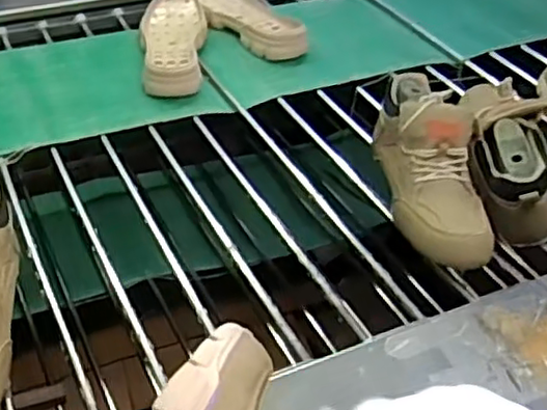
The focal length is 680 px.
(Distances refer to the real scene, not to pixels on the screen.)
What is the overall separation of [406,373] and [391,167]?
0.285 m

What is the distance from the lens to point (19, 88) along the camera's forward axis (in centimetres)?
96.3

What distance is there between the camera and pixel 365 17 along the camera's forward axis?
1.280 metres

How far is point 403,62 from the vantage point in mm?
1149

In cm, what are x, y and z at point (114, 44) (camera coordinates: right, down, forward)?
(-25.7, -25.8, 106.4)

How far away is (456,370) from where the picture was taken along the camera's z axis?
639 millimetres

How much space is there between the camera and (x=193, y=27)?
1.125 metres

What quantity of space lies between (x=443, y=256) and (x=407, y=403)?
38.1 cm

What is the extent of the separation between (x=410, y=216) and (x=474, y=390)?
40.7 centimetres

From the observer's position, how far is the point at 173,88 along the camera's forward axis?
3.268ft

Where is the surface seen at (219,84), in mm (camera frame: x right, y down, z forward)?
(-85, -184, 1033)

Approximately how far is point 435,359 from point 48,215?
0.801 meters

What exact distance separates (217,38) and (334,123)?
259mm

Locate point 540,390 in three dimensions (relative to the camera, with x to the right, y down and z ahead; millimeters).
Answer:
(233, 165, 642)

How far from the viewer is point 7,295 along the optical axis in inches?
24.07

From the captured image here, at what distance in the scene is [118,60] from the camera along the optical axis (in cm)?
102.3

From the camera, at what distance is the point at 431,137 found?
79.9cm
